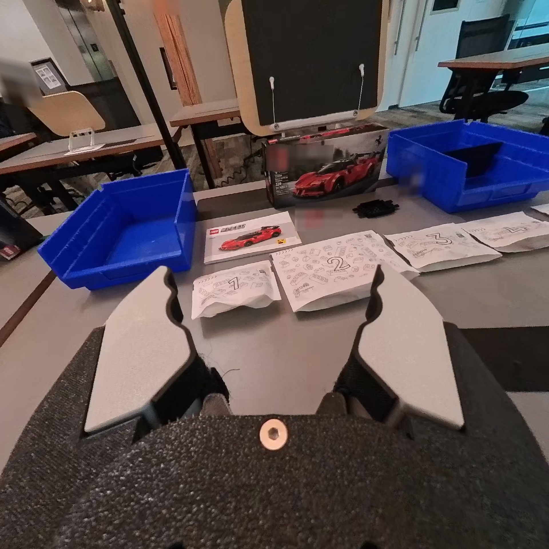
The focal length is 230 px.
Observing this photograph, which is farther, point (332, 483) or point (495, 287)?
point (495, 287)

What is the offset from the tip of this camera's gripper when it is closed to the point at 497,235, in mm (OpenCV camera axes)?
(388, -59, 255)

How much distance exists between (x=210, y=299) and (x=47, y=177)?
6.841 feet

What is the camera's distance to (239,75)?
19.64 inches

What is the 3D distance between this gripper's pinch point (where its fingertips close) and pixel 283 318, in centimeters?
20.3

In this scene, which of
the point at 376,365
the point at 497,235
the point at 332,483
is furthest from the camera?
the point at 497,235

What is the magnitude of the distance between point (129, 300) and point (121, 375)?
0.124 ft

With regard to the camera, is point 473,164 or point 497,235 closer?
point 497,235

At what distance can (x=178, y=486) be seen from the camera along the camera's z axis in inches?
1.69

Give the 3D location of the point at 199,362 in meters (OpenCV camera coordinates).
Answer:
(-0.025, 0.029, 0.076)

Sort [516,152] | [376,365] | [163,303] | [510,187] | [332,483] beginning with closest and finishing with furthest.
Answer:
[332,483] < [376,365] < [163,303] < [510,187] < [516,152]

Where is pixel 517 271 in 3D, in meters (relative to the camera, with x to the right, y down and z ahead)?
(0.367, -0.005, 0.348)

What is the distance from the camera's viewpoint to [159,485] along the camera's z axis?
43 mm

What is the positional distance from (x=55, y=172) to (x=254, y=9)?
1868 millimetres

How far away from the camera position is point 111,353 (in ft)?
0.240

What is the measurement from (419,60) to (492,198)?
5280 mm

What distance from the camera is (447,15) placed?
3.579m

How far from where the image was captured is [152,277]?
10.9 cm

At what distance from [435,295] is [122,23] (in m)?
1.695

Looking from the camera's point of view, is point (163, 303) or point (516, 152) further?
point (516, 152)

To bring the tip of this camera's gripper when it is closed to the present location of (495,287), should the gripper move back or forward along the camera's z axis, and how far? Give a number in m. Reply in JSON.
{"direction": "forward", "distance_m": 0.186}

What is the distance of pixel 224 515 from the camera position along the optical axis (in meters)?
0.040

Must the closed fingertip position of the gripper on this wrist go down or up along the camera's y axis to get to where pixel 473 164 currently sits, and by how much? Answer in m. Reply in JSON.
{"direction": "up", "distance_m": 0.254}

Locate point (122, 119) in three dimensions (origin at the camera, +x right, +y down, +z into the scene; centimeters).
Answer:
(-149.8, -153.2, 227.1)

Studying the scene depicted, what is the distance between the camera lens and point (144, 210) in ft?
1.990

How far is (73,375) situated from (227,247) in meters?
0.415

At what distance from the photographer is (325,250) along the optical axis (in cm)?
41.2
